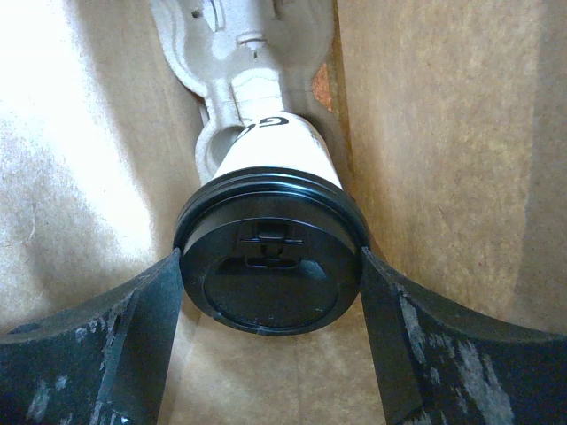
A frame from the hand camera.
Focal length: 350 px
Ranking the point at (295,256) and the point at (257,19) by depth, the farther comes out as the point at (257,19).
From the point at (221,135) to the point at (406,351) it is 8.3 in.
Looking through the camera, the point at (307,157) is about 6.4 in away.
The vector from the point at (295,256) to the point at (257,19) has a length of 6.6 in.
The distance between the camera and the point at (322,232) comes out to 4.9 in.
